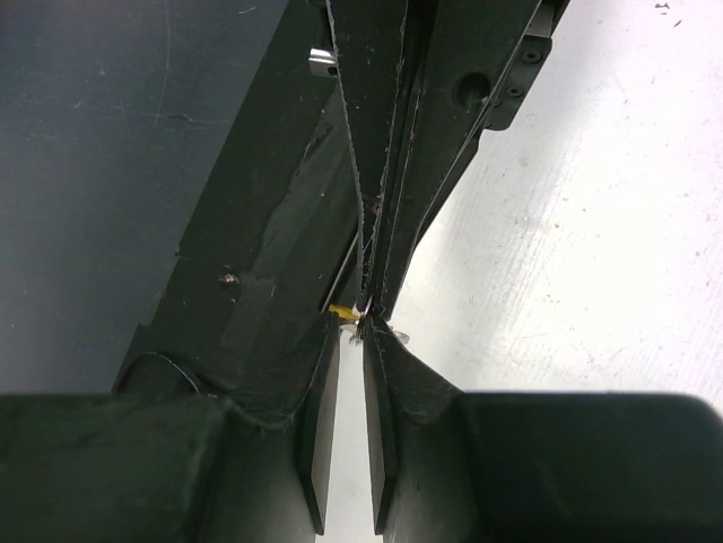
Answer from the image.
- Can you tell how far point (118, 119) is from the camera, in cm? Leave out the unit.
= 39.7
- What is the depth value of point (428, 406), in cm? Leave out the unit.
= 7.3
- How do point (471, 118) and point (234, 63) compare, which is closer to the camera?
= point (471, 118)
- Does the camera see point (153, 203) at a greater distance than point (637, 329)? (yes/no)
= Yes
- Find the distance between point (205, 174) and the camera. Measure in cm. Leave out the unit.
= 37.3
